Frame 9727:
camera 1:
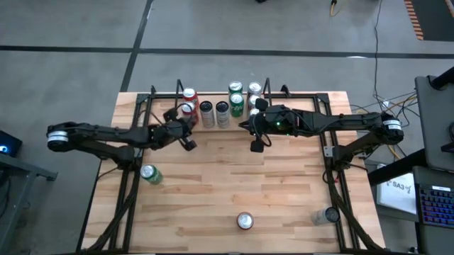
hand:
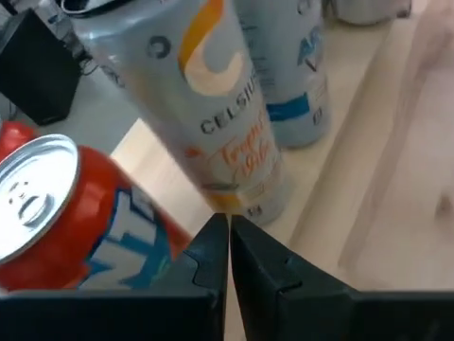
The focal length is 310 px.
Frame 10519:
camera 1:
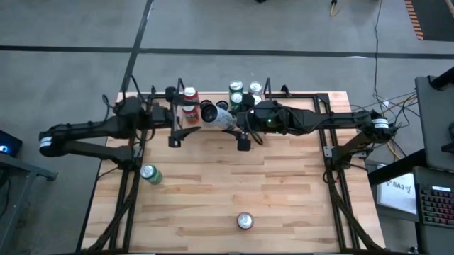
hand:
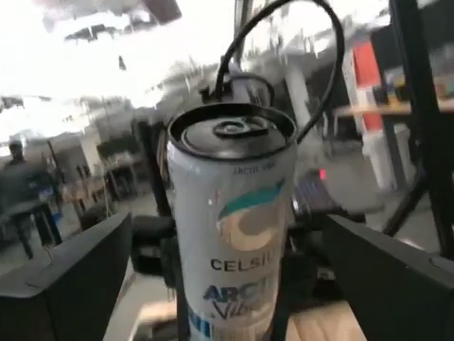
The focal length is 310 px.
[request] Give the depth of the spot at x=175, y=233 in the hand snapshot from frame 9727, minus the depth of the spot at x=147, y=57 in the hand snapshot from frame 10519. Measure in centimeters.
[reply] -355.0 centimetres.
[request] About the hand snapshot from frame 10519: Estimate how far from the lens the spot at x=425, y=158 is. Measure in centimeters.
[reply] 64.5 centimetres.
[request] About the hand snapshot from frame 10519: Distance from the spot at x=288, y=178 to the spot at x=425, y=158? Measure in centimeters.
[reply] 62.9 centimetres.
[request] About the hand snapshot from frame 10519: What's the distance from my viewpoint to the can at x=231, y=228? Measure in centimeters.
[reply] 13.9 centimetres.
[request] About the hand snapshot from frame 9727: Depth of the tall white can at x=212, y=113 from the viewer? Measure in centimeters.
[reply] 12.1 centimetres.
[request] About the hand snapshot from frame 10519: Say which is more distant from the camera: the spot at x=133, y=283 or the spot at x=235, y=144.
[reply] The spot at x=133, y=283.
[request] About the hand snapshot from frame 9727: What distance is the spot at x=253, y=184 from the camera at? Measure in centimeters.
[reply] 16.5 centimetres.
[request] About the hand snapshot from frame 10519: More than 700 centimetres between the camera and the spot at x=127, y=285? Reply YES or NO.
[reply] NO.
